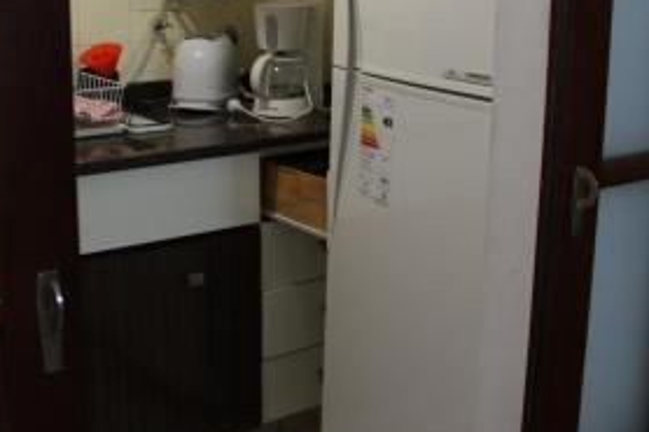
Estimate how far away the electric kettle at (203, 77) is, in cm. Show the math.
Endpoints: (203, 35), (203, 111)
Physical span ≈ 21.4 cm
Span in pixels = 111 - 35 = 76 px
Focal length ≈ 950 px
Depth = focal length * physical span / span in pixels = 950 * 21.4 / 76 = 267.5 cm
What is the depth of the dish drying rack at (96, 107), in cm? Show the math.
Endpoints: (81, 70), (81, 137)
Physical span ≈ 17.5 cm
Span in pixels = 137 - 70 = 67 px
Depth = focal length * physical span / span in pixels = 950 * 17.5 / 67 = 248.1 cm
